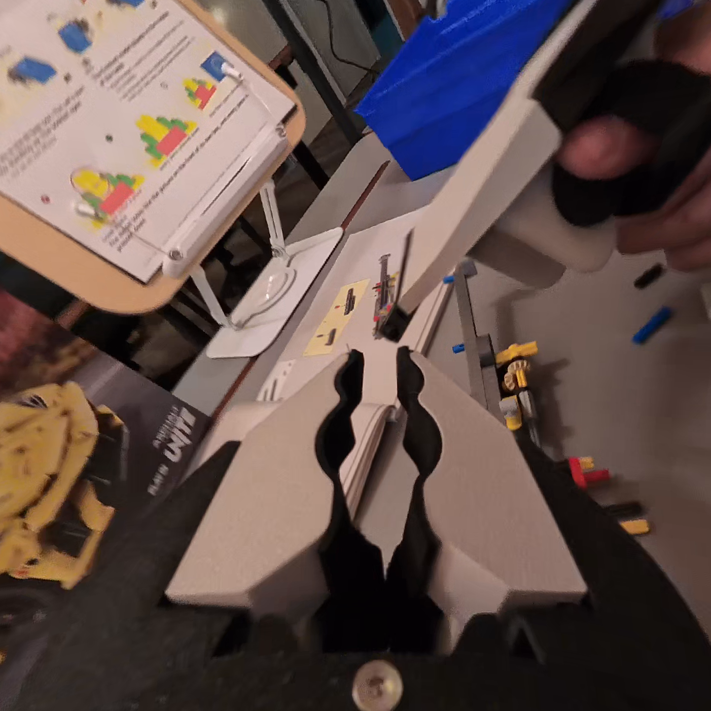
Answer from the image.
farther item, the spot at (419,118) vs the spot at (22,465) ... the spot at (419,118)
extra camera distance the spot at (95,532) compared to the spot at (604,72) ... 23.4 cm
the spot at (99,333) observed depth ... 171.6 cm
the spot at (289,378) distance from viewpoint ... 40.7 cm
